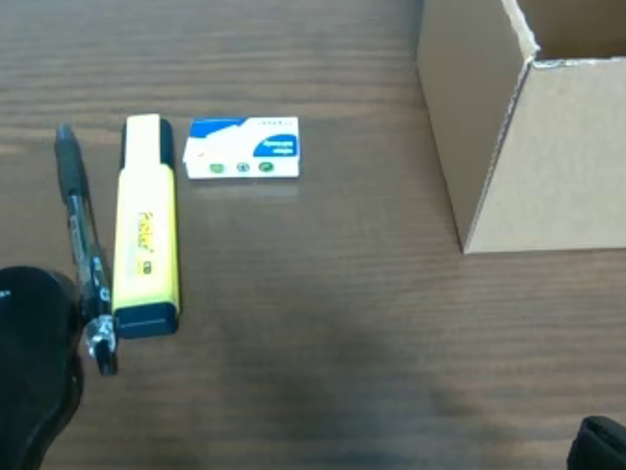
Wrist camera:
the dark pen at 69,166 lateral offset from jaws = left by 10.0 centimeters
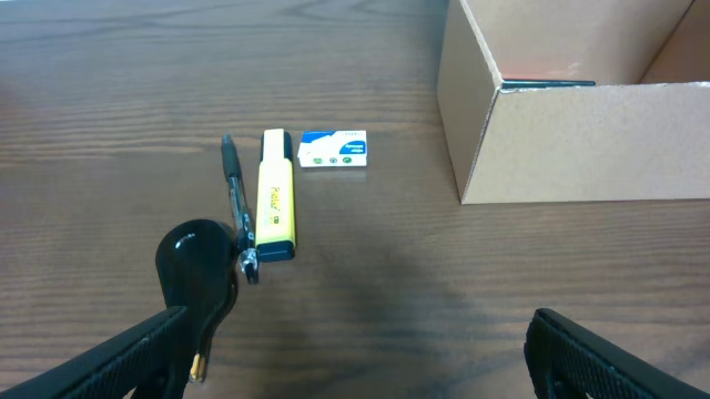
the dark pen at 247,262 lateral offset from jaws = left by 6.8 centimeters
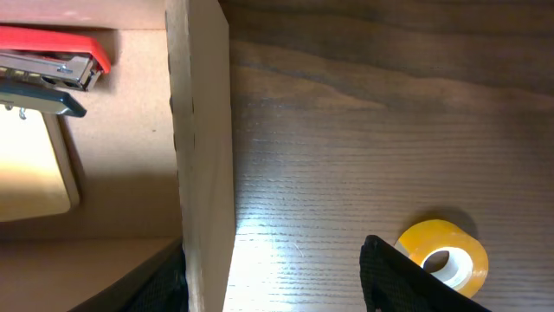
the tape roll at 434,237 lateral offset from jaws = right by 10.1 centimeters
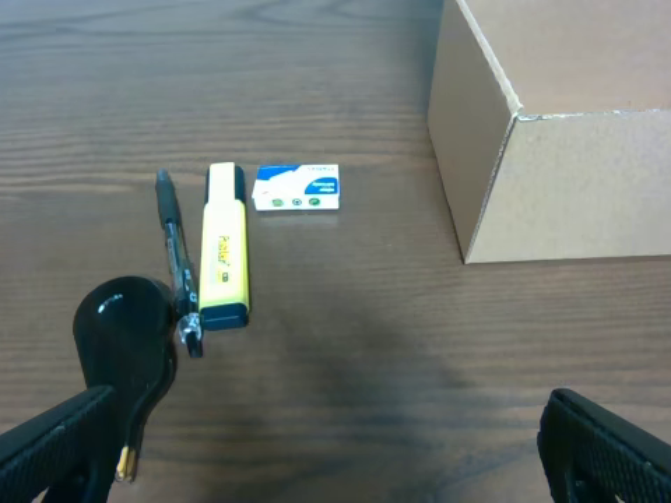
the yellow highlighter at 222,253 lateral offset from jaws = left by 5.7 centimeters
